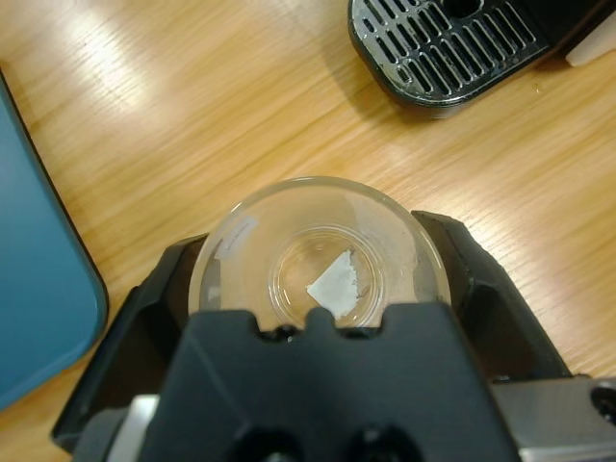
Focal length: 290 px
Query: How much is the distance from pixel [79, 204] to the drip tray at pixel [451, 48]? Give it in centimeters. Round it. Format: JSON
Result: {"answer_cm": 22}
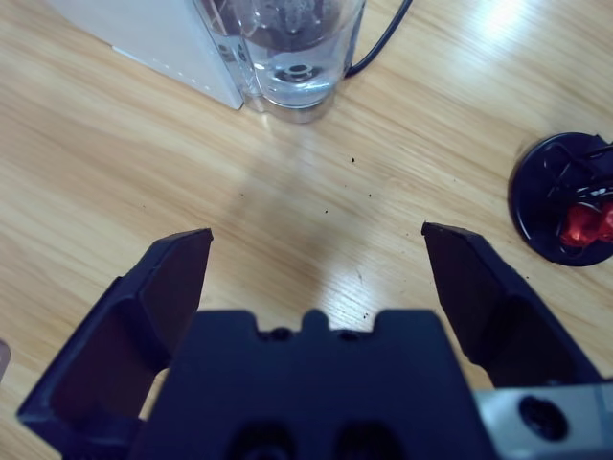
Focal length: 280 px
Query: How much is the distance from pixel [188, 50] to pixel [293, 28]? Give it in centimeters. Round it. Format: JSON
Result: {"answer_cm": 8}
